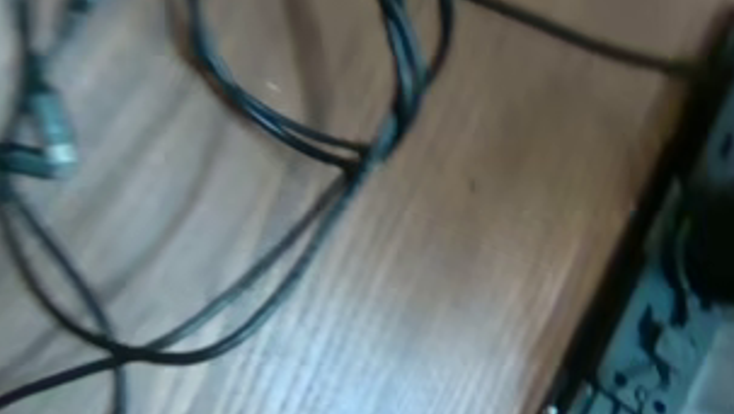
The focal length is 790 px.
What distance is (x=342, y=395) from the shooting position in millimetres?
389

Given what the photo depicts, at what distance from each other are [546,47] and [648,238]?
0.119 metres

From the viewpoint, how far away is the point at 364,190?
0.387 meters

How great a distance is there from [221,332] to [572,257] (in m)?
0.211

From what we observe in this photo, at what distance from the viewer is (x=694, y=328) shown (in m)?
0.461

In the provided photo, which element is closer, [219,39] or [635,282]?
[219,39]

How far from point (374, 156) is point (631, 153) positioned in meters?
0.173

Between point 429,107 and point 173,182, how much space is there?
0.139 m

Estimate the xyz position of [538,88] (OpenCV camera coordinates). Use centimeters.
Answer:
(9.0, -6.4, 44.0)

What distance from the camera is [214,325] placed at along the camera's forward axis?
35.1cm

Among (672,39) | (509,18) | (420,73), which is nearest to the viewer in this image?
(420,73)

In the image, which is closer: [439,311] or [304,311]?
[304,311]

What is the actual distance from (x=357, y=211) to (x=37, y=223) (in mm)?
151

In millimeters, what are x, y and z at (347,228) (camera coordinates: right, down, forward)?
(-11, 10, 384)

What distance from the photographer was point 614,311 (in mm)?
448

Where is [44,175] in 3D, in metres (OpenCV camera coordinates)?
(-0.132, -0.013, 0.306)

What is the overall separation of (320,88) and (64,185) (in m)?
0.127

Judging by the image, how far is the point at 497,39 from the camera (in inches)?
16.66

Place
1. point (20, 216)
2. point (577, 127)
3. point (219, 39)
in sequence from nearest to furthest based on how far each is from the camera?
1. point (20, 216)
2. point (219, 39)
3. point (577, 127)

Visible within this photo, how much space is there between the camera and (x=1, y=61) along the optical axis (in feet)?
0.964

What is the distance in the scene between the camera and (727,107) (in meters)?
0.472

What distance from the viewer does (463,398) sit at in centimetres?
42.9

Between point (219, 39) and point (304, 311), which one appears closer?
point (219, 39)
